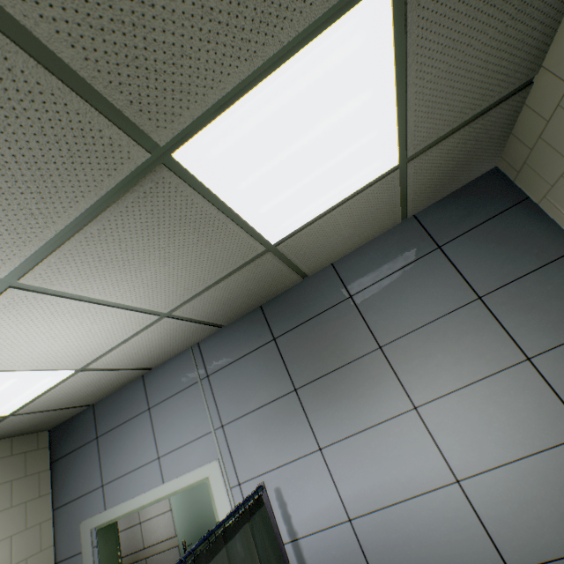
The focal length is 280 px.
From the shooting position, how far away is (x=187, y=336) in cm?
275

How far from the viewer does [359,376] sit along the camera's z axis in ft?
7.51

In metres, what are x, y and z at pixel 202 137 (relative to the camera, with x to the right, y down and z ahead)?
(-0.31, -0.57, 1.11)

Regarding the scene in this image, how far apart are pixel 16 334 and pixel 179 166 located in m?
1.49

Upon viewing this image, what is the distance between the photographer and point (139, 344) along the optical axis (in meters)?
2.47

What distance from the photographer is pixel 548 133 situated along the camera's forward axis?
5.58ft

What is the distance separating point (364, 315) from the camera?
2.40 metres

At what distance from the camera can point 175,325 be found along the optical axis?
96.3 inches

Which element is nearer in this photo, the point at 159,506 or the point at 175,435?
the point at 175,435

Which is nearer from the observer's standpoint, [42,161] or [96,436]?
[42,161]

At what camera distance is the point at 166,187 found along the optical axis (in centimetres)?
124

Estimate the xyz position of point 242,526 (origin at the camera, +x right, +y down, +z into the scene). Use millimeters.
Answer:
(-245, 1527, 1761)

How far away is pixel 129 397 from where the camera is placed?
10.4 feet

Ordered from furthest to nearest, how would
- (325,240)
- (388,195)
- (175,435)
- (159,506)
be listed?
(159,506) > (175,435) > (325,240) > (388,195)

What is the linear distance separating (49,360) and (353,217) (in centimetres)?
250

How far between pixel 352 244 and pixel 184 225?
4.95ft

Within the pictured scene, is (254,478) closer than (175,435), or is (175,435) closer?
(254,478)

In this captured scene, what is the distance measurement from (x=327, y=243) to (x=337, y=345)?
88 centimetres

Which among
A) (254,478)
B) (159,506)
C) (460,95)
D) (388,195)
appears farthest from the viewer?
(159,506)

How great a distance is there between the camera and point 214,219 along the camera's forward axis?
5.01ft

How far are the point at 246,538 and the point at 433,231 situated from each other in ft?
8.42

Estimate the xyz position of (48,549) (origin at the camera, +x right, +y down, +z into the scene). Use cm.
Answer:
(-250, 286, 301)

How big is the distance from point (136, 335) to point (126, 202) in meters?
1.46
